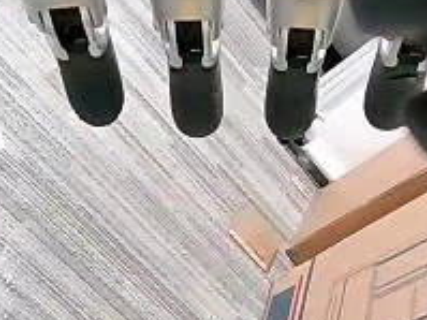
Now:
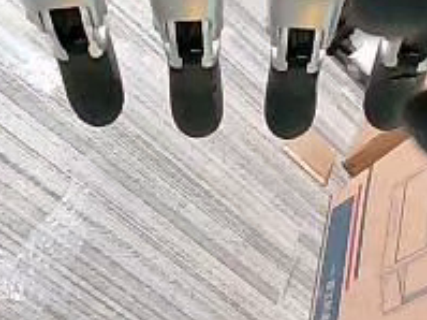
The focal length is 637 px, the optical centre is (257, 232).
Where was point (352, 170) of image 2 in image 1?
[296, 259]
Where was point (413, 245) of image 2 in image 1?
out of view
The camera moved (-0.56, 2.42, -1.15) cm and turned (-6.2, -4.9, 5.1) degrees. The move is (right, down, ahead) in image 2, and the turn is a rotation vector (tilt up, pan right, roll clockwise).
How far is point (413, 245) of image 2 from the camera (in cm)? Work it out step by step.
Match in image 1: out of view, so can't triangulate
Depth ≈ 87.6 cm
